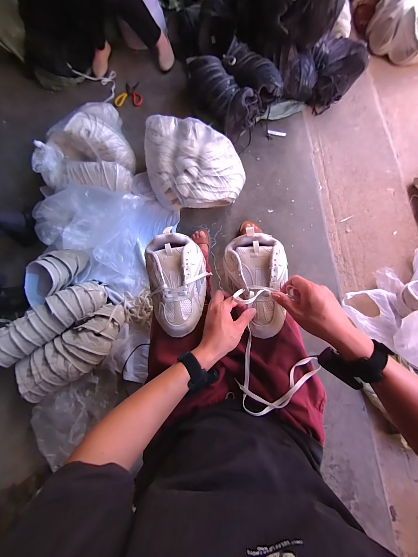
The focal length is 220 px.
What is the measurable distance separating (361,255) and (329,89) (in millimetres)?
777

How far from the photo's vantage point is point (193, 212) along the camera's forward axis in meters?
1.018

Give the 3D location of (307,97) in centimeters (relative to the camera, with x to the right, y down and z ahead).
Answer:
(48.2, -88.3, 105.3)

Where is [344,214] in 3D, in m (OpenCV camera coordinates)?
(0.607, -0.287, 0.970)

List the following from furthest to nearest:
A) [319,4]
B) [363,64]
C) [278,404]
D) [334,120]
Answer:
1. [334,120]
2. [363,64]
3. [319,4]
4. [278,404]

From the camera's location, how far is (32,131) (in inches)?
44.38

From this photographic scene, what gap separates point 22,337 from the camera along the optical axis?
76.7cm

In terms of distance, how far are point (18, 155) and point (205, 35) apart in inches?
44.17

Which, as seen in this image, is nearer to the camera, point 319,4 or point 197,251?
point 197,251

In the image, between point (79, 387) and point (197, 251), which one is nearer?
point (197, 251)

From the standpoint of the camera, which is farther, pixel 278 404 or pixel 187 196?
pixel 187 196

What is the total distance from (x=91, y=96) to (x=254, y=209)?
1.122 meters

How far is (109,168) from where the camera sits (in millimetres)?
932

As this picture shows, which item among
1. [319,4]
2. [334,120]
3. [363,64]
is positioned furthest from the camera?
[334,120]

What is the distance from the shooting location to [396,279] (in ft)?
2.745

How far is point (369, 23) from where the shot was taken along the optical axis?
1.137m

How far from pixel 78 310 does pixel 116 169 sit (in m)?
0.616

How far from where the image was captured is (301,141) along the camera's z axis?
1.056 m

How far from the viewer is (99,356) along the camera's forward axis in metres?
0.838

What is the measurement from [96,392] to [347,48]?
1.811 metres

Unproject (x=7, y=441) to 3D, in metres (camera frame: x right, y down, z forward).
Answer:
(-0.751, 0.606, 0.806)

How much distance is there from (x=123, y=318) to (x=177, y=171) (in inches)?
25.12

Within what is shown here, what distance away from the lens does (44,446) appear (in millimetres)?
764
